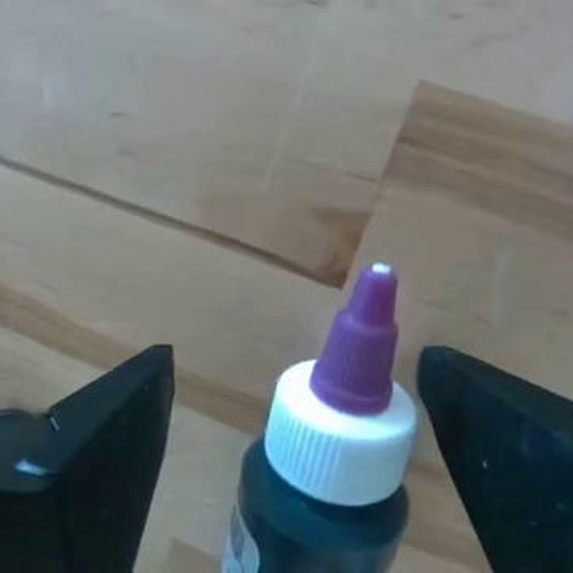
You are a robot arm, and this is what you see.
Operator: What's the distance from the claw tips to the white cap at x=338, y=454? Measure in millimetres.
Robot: 28 mm
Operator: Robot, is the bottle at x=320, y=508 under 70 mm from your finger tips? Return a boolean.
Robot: true
